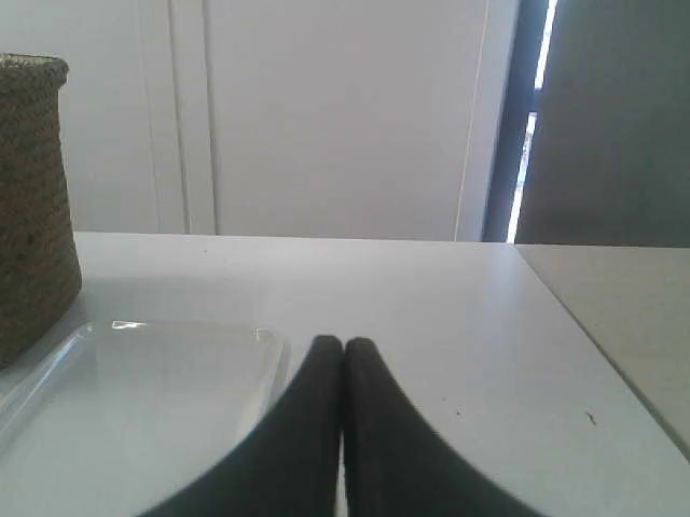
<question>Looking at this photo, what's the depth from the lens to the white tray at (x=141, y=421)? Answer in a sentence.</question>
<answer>It's 401 mm away.</answer>
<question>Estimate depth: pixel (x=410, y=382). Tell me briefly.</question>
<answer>Close to 450 mm.</answer>
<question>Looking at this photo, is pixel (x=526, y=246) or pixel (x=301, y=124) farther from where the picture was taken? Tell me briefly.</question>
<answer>Pixel (x=301, y=124).</answer>
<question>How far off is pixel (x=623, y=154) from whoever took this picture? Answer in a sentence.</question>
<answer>The camera is 871 mm from pixel (x=623, y=154).</answer>
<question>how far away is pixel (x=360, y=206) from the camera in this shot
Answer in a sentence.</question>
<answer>The camera is 1044 mm from pixel (x=360, y=206).</answer>
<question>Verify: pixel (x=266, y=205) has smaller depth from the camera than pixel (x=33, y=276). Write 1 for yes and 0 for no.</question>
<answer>0</answer>
